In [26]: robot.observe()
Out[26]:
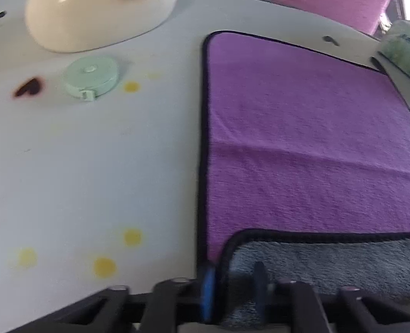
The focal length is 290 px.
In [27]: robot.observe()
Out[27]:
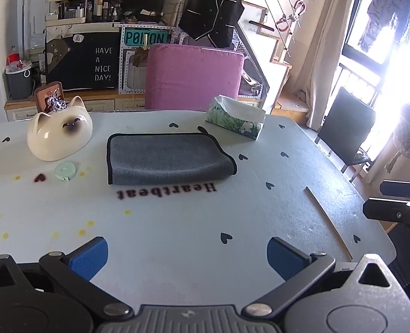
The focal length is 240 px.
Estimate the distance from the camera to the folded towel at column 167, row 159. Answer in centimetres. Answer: 57.2 cm
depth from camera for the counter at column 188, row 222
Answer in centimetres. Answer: 46.1 cm
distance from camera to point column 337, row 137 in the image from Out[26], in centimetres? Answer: 25.3 cm
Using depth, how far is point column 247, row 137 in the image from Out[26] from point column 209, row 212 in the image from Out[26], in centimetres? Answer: 7.5 cm
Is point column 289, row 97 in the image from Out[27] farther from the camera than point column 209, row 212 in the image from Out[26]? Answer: yes
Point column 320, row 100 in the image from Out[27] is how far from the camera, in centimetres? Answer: 263.8 cm
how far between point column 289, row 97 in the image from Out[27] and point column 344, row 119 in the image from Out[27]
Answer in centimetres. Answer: 140.8 cm
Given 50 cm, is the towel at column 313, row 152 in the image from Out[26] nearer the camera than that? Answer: yes
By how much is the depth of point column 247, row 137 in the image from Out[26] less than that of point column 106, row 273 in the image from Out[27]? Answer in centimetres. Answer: 11.2 cm
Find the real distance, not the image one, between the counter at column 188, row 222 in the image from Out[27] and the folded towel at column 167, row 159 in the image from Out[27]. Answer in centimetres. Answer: 17.8 cm
